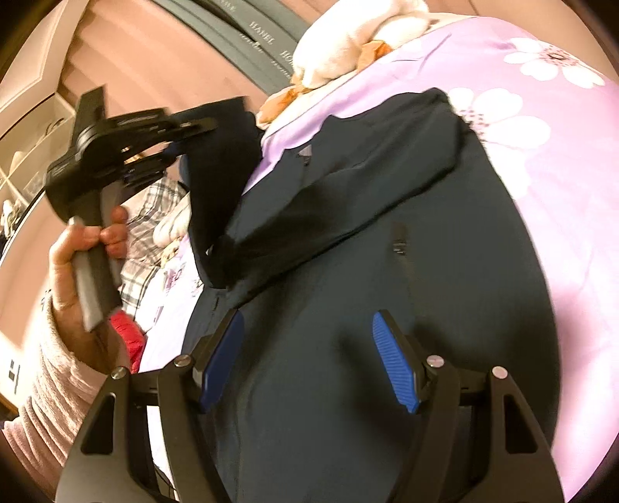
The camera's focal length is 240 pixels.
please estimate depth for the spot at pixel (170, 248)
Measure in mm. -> 965
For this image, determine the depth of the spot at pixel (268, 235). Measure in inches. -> 12.1
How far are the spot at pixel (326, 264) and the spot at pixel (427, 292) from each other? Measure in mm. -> 115
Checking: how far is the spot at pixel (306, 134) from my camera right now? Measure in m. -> 0.562
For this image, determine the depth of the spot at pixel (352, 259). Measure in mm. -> 222
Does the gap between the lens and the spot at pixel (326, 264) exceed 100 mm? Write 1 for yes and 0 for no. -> 1
